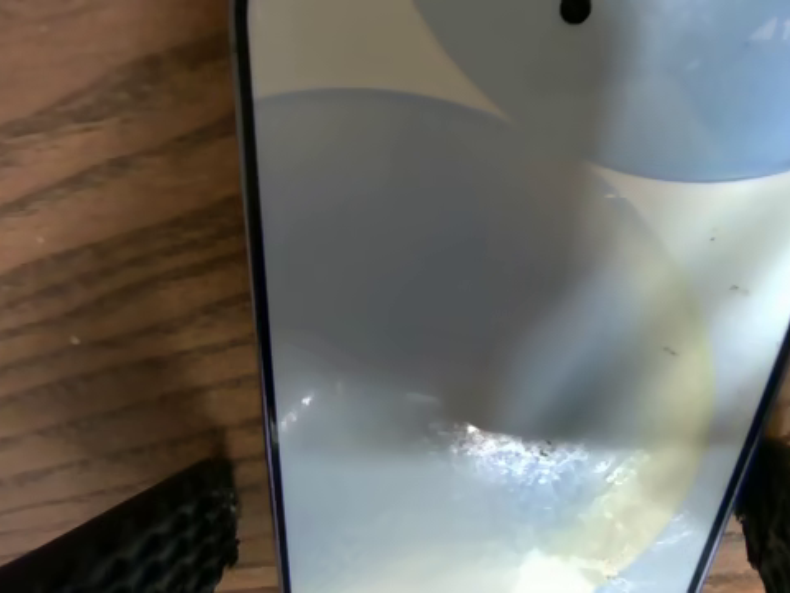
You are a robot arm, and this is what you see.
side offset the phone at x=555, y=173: 1.1 cm to the right
